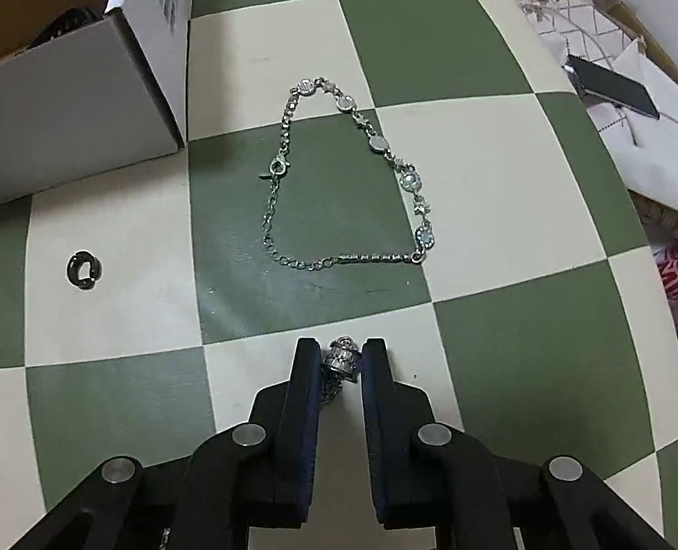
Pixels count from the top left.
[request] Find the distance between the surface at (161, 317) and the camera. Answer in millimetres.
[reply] ~133 millimetres
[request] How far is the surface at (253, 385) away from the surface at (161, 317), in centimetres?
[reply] ~3.8 centimetres
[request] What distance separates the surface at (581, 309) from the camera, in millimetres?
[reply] ~135 millimetres
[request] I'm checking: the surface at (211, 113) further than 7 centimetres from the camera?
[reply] yes
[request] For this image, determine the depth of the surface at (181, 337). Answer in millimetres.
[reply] ~132 millimetres
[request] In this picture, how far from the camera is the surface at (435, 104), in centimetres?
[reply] ~15.9 centimetres
